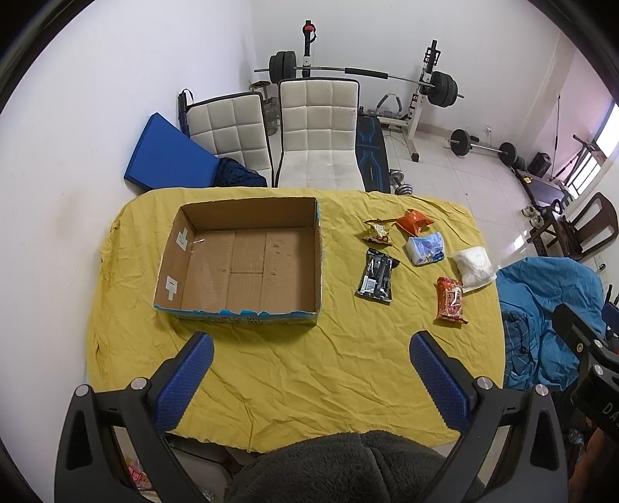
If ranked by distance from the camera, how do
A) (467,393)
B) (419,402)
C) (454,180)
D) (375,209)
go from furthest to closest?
1. (454,180)
2. (375,209)
3. (419,402)
4. (467,393)

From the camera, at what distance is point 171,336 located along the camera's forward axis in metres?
0.447

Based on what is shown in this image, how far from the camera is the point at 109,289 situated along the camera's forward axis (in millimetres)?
492

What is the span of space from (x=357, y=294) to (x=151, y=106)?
99.4 cm

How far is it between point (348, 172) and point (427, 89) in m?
1.260

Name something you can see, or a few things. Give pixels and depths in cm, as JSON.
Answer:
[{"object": "empty open cardboard box", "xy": [248, 263], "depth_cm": 54.0}, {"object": "blue mat", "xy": [166, 155], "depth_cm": 71.7}, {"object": "yellow-clothed table", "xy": [294, 379], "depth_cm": 42.9}]

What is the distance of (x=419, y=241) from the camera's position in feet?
1.778

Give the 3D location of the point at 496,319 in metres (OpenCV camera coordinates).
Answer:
(0.487, 0.150, 0.468)

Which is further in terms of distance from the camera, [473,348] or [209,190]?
[209,190]

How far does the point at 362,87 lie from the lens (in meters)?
1.690

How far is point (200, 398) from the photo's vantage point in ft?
1.311

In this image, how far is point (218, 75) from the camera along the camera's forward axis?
1035 mm

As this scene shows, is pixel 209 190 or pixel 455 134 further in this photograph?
pixel 455 134

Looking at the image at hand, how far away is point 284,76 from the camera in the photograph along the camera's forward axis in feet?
4.371

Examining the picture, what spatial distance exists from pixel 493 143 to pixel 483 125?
312mm

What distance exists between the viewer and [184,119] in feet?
2.691

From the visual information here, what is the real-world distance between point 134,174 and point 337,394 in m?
0.875

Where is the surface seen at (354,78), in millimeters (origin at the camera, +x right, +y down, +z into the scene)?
(380, -1625, 1609)
